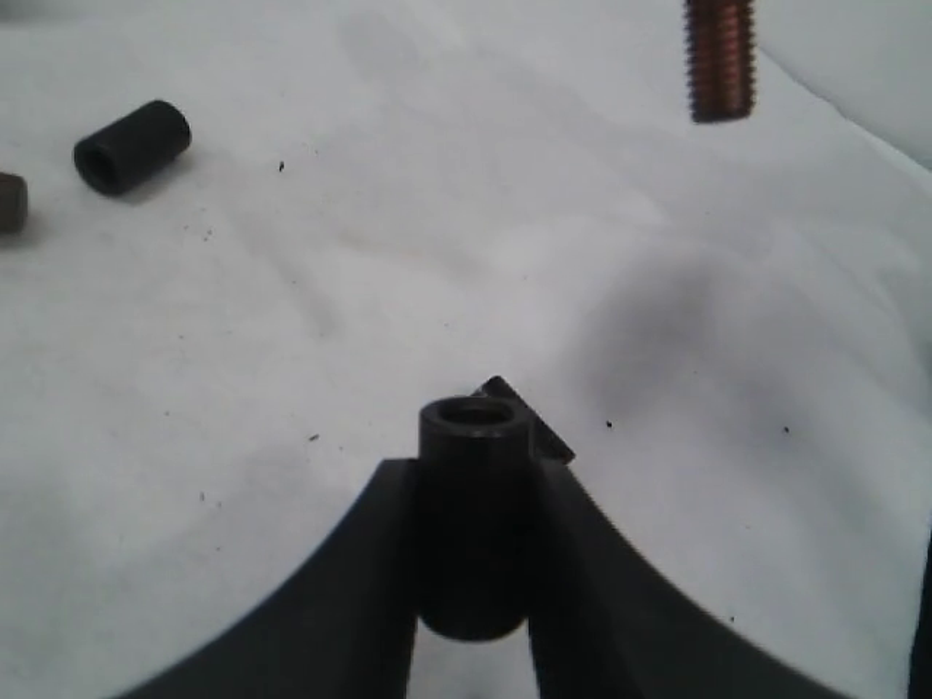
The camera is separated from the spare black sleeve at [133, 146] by 22 cm.
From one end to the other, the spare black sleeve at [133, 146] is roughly 4 cm.
